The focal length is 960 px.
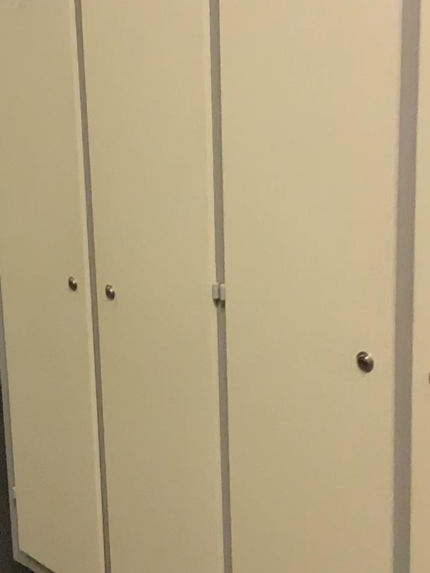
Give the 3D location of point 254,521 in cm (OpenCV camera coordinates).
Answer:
(7, 45, 184)

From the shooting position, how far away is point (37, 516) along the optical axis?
2.46 meters

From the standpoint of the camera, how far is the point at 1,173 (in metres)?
2.16

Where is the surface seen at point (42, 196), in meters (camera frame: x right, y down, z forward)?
(-0.39, -0.20, 2.14)

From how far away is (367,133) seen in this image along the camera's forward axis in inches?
58.6

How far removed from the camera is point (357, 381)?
160cm

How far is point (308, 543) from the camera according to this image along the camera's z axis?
1748 millimetres

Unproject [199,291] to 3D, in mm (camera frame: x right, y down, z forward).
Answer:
(-29, 9, 1830)

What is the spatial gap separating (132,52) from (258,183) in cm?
40

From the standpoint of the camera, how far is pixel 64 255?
2.16 meters

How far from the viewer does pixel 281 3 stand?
5.08 ft

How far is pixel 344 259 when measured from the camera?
5.15ft

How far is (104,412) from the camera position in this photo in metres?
2.16
